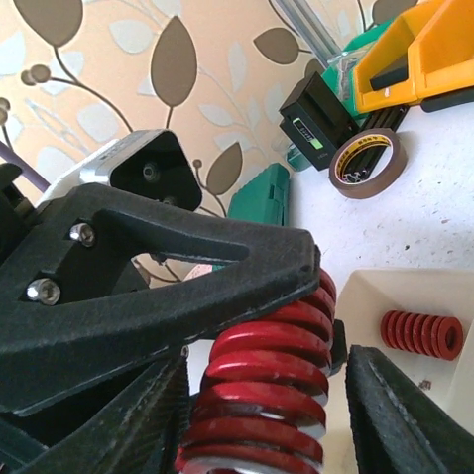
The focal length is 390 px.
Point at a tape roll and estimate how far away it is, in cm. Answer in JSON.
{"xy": [351, 187], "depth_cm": 48.5}
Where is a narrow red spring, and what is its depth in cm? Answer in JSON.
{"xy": [258, 416], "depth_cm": 7.6}
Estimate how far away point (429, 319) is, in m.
0.271
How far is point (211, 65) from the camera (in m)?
0.700
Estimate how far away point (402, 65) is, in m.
0.519
